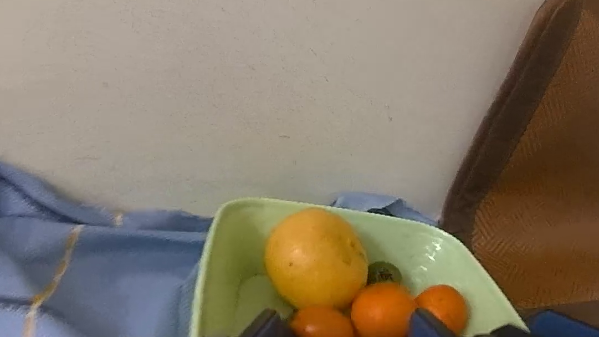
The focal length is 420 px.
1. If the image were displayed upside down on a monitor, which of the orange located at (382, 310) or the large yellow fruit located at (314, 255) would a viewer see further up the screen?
the orange
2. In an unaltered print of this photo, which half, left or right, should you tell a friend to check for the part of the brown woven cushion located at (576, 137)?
right
